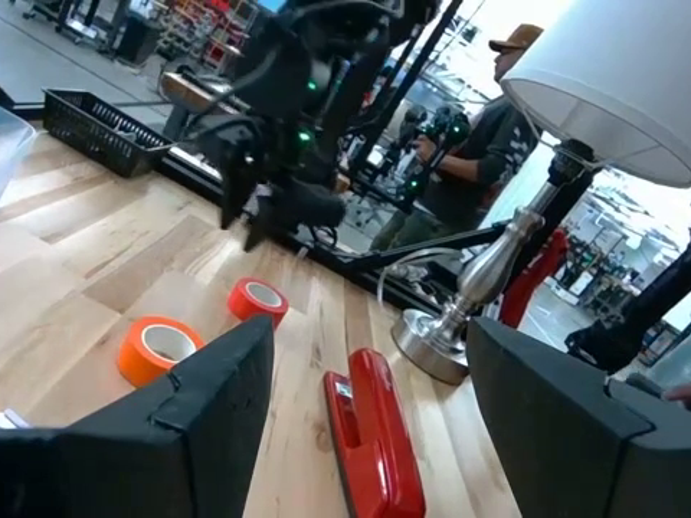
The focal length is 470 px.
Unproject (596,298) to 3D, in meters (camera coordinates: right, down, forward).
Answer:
(2.306, 0.365, 4.340)

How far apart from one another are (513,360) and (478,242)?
0.717 meters

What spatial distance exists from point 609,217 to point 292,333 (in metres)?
4.617

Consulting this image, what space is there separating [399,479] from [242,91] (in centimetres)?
31.8

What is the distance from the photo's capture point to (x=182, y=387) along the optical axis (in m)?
0.068

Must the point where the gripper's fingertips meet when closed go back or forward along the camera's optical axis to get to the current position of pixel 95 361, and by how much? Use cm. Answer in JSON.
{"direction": "forward", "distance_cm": 21.9}

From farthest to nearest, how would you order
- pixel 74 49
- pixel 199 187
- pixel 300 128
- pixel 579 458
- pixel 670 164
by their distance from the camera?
pixel 74 49 > pixel 199 187 > pixel 670 164 > pixel 300 128 > pixel 579 458

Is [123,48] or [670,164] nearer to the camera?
[670,164]

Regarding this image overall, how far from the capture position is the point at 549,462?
0.247 ft

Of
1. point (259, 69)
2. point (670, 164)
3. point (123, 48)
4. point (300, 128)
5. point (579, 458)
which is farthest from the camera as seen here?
point (123, 48)

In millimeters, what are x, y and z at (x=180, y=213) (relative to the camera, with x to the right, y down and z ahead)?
(-230, -63, 640)

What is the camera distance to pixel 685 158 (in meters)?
0.455

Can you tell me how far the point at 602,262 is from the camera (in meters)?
4.342

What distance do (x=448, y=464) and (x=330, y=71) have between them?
40.1 centimetres

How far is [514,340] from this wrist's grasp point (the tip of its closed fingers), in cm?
3.3

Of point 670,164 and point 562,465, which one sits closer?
point 562,465

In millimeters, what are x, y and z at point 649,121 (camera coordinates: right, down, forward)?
(285, -129, 444)

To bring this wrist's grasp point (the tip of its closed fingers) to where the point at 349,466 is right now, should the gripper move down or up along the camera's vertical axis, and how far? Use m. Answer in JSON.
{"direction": "down", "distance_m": 0.144}

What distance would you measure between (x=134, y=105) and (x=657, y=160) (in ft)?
12.310

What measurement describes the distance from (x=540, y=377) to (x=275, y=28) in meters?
0.355

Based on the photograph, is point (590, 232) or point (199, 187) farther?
point (590, 232)

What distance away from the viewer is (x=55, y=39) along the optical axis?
13.262 ft

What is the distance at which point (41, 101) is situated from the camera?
61.0cm

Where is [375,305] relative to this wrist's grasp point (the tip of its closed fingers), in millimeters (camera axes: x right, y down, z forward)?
(41, 56, 653)

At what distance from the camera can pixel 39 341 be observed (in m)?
0.314

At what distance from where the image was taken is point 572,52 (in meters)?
0.488

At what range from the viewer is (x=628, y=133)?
1.655 feet
